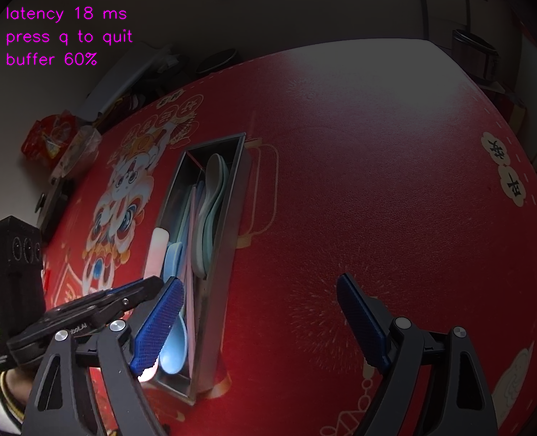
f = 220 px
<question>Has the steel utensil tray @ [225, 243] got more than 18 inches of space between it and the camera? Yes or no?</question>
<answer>No.</answer>
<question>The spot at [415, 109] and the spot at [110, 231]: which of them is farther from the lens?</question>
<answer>The spot at [110, 231].</answer>
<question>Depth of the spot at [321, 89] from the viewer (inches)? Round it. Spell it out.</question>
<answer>Twelve inches.</answer>
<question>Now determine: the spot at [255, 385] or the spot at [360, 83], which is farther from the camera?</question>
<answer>The spot at [360, 83].</answer>
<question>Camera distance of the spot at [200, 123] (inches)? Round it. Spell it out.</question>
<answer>Fourteen inches.</answer>
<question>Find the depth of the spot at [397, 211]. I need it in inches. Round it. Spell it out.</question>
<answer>Seven inches.</answer>
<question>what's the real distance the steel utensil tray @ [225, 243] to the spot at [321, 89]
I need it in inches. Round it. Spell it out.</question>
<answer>Eleven inches.</answer>
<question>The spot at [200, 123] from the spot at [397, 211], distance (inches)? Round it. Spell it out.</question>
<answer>Fourteen inches.</answer>
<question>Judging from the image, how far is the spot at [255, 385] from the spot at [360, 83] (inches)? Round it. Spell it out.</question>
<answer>Sixteen inches.</answer>
